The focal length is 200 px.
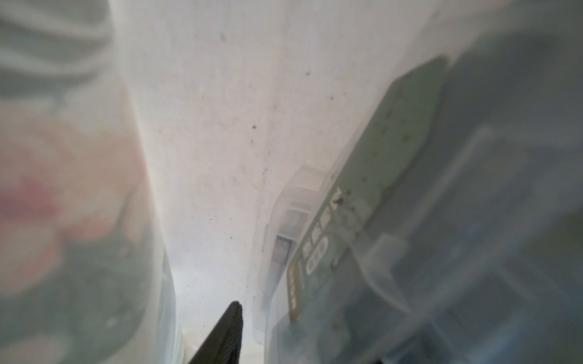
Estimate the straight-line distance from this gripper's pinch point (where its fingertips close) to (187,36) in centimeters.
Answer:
10.5

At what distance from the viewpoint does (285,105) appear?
0.078 meters

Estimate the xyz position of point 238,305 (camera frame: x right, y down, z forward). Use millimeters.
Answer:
(-20, 47, 90)

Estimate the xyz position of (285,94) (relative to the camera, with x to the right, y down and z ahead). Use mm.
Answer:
(1, -33, 75)

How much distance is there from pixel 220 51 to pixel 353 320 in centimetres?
11.7

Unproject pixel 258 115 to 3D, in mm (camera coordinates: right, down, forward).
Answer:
(-10, -27, 79)

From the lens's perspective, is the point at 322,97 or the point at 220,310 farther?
the point at 220,310

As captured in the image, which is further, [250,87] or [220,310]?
[220,310]

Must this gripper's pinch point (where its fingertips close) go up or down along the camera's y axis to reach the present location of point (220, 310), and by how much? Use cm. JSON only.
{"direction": "down", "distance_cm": 4.7}

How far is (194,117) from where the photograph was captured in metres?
0.078

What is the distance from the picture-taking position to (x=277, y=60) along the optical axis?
0.068 meters

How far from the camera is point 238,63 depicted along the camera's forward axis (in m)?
0.068

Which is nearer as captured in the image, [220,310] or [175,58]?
[175,58]

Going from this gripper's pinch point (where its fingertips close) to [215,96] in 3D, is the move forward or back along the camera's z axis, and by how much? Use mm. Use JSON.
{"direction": "back", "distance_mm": 22}

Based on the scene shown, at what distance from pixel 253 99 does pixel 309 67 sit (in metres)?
0.022

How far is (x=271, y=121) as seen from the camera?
82 mm

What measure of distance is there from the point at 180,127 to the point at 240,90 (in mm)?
28

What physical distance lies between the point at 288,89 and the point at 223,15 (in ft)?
0.091

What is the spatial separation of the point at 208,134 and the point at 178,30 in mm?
32

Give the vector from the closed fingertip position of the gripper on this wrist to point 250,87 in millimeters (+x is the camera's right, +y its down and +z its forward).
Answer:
(-12, -85, -23)

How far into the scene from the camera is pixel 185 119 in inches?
3.08

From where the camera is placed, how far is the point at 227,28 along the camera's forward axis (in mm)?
62

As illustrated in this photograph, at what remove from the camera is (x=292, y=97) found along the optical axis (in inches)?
3.01

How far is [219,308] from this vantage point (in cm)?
17.7

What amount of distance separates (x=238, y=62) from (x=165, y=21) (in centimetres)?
2.3
